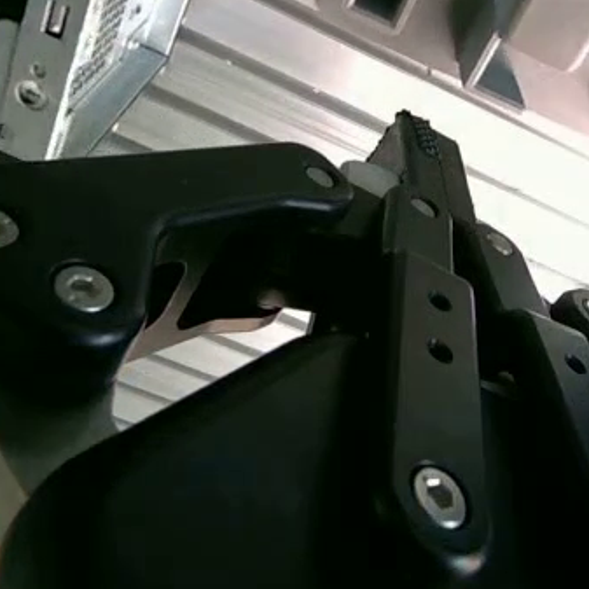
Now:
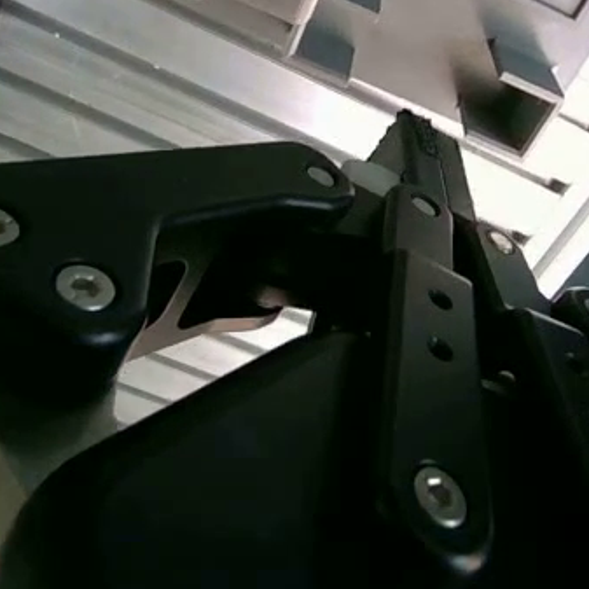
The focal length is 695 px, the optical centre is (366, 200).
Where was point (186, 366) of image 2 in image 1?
hidden
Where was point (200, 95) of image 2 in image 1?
[359, 118]
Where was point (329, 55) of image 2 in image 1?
[502, 83]
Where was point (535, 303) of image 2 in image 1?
on the gripper
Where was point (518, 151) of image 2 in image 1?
out of view
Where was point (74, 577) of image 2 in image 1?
on the gripper
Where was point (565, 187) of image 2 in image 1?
out of view
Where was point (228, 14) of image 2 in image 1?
[397, 44]
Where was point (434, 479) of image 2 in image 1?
on the gripper
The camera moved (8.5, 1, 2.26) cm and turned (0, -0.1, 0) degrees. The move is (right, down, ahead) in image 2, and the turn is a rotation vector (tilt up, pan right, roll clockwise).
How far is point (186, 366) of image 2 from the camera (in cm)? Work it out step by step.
Match in image 1: hidden, so can't triangulate
Estimated depth ≈ 47.7 cm
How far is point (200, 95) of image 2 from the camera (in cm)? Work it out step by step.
Match in image 1: (359, 118)
Lens distortion: small
Corrected for the turn = (359, 118) rotated by (0, 0.1, 0) degrees = (360, 118)
Shift in x = 360 − 200 = 160 px
Pixels from centre = 360 − 366 = -6 px
Depth = (focal length × move right − pixels from centre × move ahead) ÷ shift = (695 × 8.5 − (-6) × 2.26) ÷ 160 = (5907.5 − (-13.56)) ÷ 160 = 5921.06 ÷ 160 = 37.0 cm
